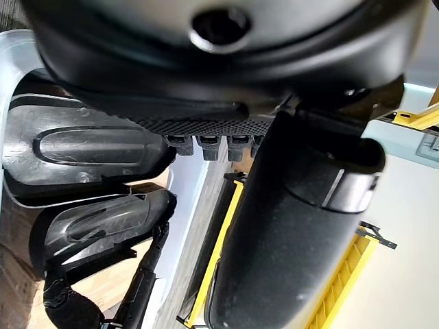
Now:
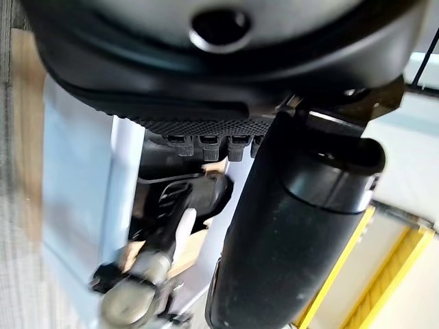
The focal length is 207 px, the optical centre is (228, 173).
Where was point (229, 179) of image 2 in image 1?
[171, 193]
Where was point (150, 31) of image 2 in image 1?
on the gripper
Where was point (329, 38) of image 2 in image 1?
on the gripper
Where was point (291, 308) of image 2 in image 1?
on the gripper
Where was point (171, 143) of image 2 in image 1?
on the gripper
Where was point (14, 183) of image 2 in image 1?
out of view
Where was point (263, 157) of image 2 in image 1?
on the gripper
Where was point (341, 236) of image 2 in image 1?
on the gripper
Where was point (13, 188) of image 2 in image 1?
out of view
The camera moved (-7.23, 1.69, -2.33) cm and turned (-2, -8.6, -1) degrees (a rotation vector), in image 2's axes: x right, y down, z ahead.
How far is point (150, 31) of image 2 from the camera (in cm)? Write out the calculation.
Match in image 1: it moves with the camera, so can't triangulate
Depth ≈ 4.2 cm
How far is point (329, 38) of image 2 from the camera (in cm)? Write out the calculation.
Match in image 1: it moves with the camera, so can't triangulate
Depth ≈ 4.1 cm
